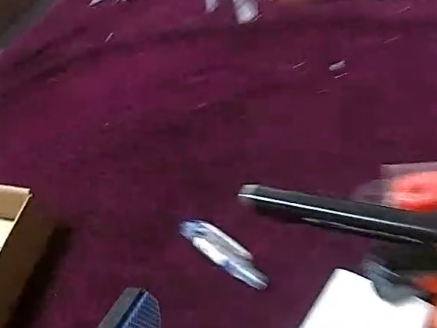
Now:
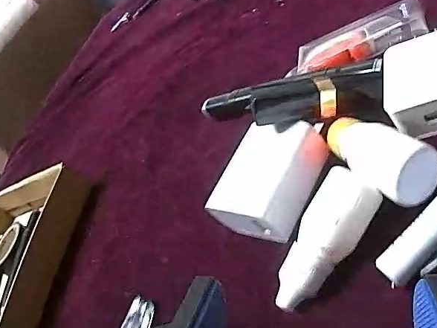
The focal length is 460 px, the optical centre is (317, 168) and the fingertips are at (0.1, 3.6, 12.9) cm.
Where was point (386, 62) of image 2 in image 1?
out of view
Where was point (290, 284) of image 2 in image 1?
out of view
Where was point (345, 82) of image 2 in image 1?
out of view
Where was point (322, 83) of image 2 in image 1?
out of view
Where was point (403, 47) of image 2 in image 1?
out of view
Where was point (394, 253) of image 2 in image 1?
out of view
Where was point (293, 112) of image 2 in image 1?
[390, 265]
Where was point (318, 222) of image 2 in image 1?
out of view
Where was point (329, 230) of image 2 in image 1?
out of view
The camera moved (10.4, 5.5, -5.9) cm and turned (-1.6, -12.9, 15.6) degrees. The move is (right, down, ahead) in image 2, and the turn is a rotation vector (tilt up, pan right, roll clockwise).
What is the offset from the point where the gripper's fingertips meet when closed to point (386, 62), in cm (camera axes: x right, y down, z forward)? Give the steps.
In image 1: out of view, so can't triangulate
Depth ≈ 23.2 cm
Right of the camera ≈ 3.6 cm
Down from the camera ≈ -5.5 cm
From the fingertips = (right, down, depth) - fingertips = (3.6, -5.5, 23.2) - (0.1, 3.6, 12.9) = (3.5, -9.1, 10.3) cm
Between the fingers? no
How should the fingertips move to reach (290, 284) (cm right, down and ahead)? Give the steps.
In image 1: out of view, so can't triangulate
Depth ≈ 19.3 cm
Right of the camera = (x - centre x) * depth / focal length = (290 - 317) * 19.3 / 460 = -1.1 cm
Down from the camera = (y - centre y) * depth / focal length = (284 - 168) * 19.3 / 460 = 4.9 cm
From the fingertips = (right, down, depth) - fingertips = (-1.1, 4.9, 19.3) - (0.1, 3.6, 12.9) = (-1.2, 1.3, 6.4) cm
Between the fingers? no
